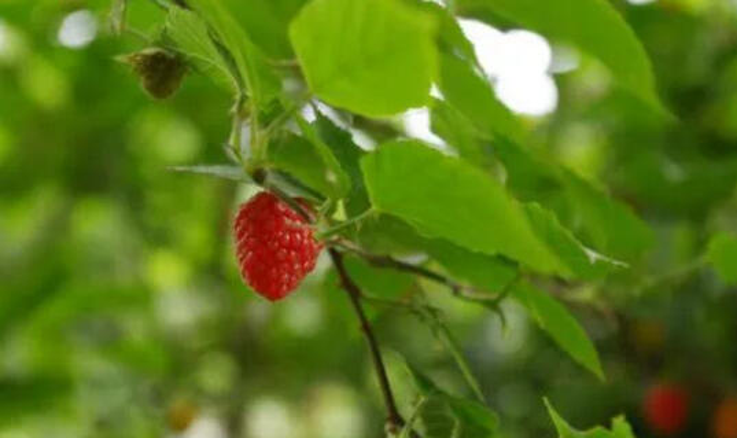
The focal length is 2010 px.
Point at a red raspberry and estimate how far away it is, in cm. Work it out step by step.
Position in the image: (273, 246)
Opposite edges: (260, 194), (286, 295)
Span in the image = sqrt((286 - 260)^2 + (295 - 194)^2) = 104 px
Actual span: about 2.2 cm
Depth = focal length * actual span / span in the image = 2010 * 2.2 / 104 = 42.5 cm
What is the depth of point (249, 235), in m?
0.42
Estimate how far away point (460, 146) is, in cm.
45.1
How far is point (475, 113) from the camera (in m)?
0.45
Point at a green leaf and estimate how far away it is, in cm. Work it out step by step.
Position in the image: (471, 210)
Opposite edges: (364, 158), (603, 271)
Span in the image = sqrt((603 - 364)^2 + (271 - 158)^2) = 264 px
Actual span: about 4.8 cm
Depth = focal length * actual span / span in the image = 2010 * 4.8 / 264 = 36.5 cm
